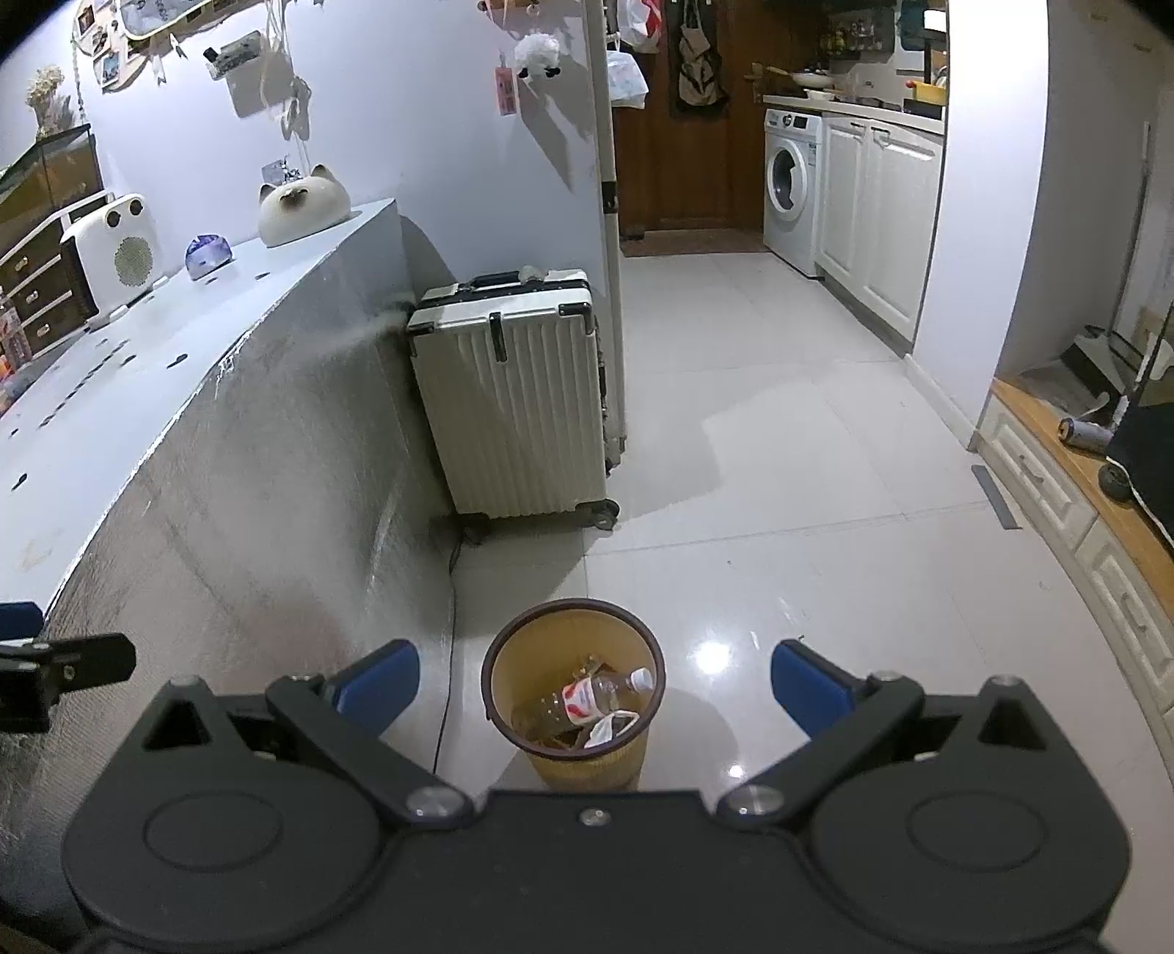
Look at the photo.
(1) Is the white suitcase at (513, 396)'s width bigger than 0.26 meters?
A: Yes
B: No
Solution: A
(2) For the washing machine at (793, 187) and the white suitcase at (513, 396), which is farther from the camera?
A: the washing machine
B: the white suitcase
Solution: A
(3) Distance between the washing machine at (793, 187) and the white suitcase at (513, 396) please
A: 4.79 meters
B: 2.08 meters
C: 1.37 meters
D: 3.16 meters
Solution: B
